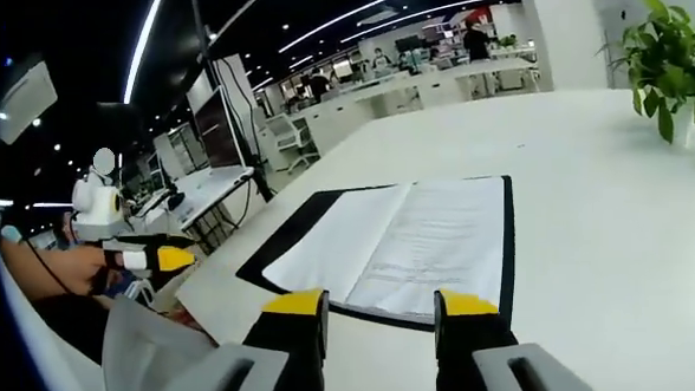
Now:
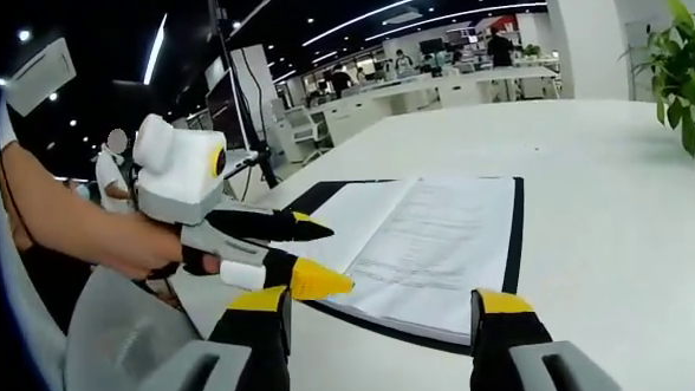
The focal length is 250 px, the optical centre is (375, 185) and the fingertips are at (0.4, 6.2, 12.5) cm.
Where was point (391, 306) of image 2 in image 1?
[409, 302]
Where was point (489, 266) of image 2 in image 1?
[489, 260]
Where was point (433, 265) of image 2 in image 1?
[440, 263]
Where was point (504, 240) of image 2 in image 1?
[499, 237]
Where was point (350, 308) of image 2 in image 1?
[372, 309]
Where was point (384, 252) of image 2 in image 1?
[394, 255]
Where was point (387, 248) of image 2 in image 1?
[395, 251]
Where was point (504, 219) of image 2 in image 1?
[497, 217]
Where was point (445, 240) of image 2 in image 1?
[447, 240]
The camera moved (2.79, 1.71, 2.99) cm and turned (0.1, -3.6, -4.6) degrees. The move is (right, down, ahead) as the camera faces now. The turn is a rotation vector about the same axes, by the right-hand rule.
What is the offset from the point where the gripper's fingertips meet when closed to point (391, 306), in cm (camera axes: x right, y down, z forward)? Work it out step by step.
Same point in image 1: (409, 302)
Lens distortion: small
Corrected for the turn = (409, 302) rotated by (-0.1, 3.6, 4.6) degrees = (416, 307)
Shift in x = 416 - 391 = 25 px
Pixels from centre = 416 - 375 = 41 px
Depth = (focal length × move right - pixels from centre × move ahead) / shift = (250 × 2.79 - 41 × 2.99) / 25 = (697.5 - 122.59) / 25 = 574.91 / 25 = 23.0 cm
Right of the camera ≈ 1.6 cm
Down from the camera ≈ 12.2 cm
From the fingertips = (right, down, depth) - fingertips = (1.6, 12.2, 23.0) - (0.4, 6.2, 12.5) = (1.2, 6.0, 10.5) cm
Would the fingertips close on that exact spot? no
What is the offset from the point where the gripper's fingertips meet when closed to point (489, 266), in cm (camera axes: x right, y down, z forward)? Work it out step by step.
Same point in image 1: (489, 260)
Lens distortion: too large to triangulate
Depth ≈ 23.5 cm
Right of the camera ≈ 12.0 cm
Down from the camera ≈ 8.5 cm
From the fingertips = (right, down, depth) - fingertips = (12.0, 8.5, 23.5) - (0.4, 6.2, 12.5) = (11.6, 2.3, 11.0) cm
Would the fingertips close on that exact spot? no
